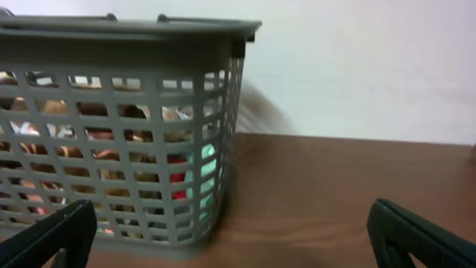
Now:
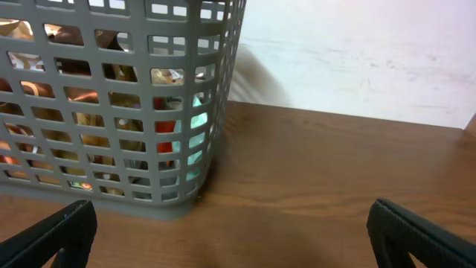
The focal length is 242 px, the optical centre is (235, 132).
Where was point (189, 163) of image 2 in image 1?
[201, 206]
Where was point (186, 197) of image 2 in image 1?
[200, 237]
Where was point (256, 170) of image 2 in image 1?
[266, 202]
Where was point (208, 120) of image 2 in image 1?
[216, 167]
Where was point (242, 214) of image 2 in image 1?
[254, 249]
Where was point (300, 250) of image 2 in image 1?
out of view
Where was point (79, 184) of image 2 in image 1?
[102, 229]
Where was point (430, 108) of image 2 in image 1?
[434, 126]
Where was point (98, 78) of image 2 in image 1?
[120, 141]
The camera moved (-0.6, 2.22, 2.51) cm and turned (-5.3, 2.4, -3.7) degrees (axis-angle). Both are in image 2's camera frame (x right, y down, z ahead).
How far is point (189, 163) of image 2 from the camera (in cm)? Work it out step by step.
Same point in image 1: (201, 206)
Lens distortion: small
With the camera's turn undone = (201, 206) rotated by (5.3, -2.4, 3.7) degrees = (188, 180)
Disparity in y = 180 - 163 = 17 px
Pixels from centre = 180 - 132 = 48 px
Depth = (focal length * move down - pixels from centre * move ahead) / disparity = (242 * 2.22 - 48 * 2.51) / 17 = (537.24 - 120.48) / 17 = 416.76 / 17 = 24.5 cm
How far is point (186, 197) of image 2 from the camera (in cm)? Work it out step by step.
Same point in image 1: (200, 237)
Lens distortion: small
With the camera's turn undone = (200, 237) rotated by (5.3, -2.4, 3.7) degrees = (185, 209)
Disparity in y = 209 - 197 = 12 px
Pixels from centre = 209 - 132 = 77 px
Depth = (focal length * move down - pixels from centre * move ahead) / disparity = (242 * 2.22 - 77 * 2.51) / 12 = (537.24 - 193.27) / 12 = 343.97 / 12 = 28.7 cm
